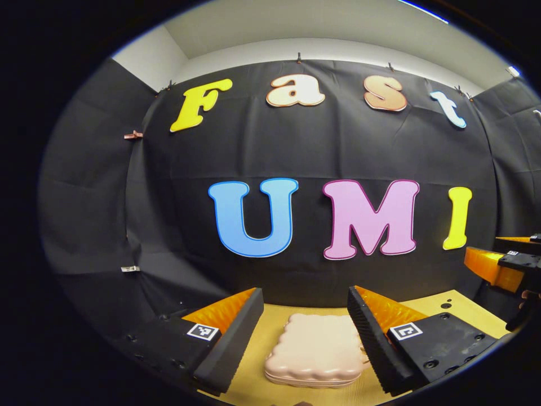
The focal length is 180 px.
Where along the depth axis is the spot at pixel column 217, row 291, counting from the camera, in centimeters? 80.2
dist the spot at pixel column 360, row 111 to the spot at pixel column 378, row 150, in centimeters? 20.6
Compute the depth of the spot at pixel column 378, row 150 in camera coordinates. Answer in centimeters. 54.9
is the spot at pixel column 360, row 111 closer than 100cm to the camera yep
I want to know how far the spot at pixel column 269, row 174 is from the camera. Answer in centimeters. 65.3
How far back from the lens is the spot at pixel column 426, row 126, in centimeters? 46.8
